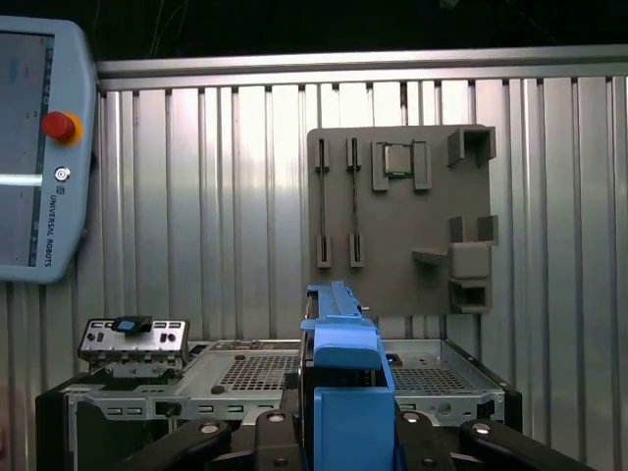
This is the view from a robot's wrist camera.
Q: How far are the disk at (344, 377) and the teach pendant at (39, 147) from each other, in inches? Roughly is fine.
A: 19 inches
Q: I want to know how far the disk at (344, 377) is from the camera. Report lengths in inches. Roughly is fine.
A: 4 inches
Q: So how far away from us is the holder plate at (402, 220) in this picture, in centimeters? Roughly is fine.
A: 44 centimeters
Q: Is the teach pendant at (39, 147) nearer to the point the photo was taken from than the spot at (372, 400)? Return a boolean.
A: False
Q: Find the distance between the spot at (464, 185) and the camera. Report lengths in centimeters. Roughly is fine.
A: 44 centimeters
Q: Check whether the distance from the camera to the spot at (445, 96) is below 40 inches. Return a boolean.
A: True
